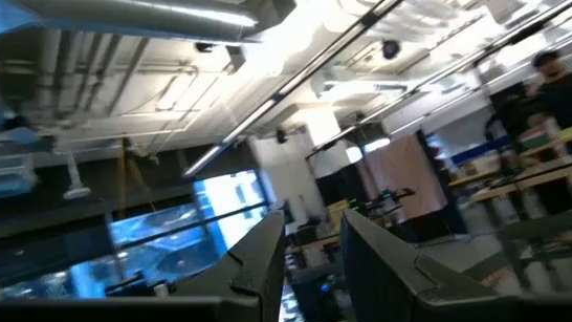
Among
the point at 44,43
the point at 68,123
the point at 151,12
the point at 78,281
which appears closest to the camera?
the point at 151,12

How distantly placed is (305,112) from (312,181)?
1172 mm

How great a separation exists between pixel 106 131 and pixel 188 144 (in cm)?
134.4

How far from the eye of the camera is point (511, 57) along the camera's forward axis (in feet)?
10.961

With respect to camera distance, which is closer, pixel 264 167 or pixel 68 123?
pixel 68 123

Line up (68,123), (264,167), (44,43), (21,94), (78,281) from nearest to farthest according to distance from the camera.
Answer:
(44,43) < (21,94) < (68,123) < (78,281) < (264,167)

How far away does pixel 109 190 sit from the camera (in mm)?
4949

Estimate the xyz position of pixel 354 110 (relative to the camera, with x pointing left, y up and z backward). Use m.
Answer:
(-1.173, 0.858, -5.857)

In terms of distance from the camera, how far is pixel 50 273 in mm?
4368

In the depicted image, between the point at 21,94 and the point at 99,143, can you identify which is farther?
the point at 99,143

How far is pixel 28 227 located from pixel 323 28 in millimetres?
4370

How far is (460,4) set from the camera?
13.120 ft

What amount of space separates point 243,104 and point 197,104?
26.64 inches

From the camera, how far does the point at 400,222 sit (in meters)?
5.336

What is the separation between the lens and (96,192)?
4865mm

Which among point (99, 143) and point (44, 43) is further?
point (99, 143)

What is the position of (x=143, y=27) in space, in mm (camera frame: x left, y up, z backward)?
(930, 866, -2237)

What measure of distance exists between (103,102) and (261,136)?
8.762 ft

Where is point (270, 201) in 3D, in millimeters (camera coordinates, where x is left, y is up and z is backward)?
(251, -679, -5672)

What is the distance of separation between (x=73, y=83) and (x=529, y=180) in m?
3.770

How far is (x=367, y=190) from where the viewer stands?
522.6cm

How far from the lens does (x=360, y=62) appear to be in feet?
15.977

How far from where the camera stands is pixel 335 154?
576.3 cm
